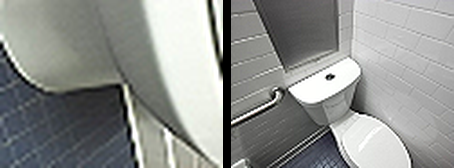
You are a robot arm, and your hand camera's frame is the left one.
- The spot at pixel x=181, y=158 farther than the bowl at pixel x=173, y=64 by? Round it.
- 22 inches
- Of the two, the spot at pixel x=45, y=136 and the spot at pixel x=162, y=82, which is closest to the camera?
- the spot at pixel x=162, y=82
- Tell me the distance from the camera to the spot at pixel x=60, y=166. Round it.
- 29 inches
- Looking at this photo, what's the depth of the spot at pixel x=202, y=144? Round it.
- 15 inches
